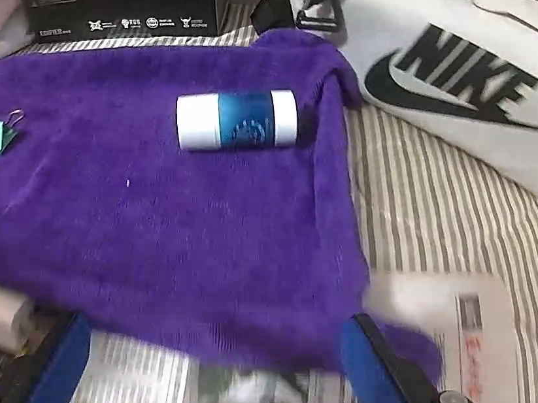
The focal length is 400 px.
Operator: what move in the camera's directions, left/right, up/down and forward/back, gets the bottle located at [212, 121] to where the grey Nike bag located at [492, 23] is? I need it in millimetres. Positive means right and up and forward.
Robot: [172, 59, -61]
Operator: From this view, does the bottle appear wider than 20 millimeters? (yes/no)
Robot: yes
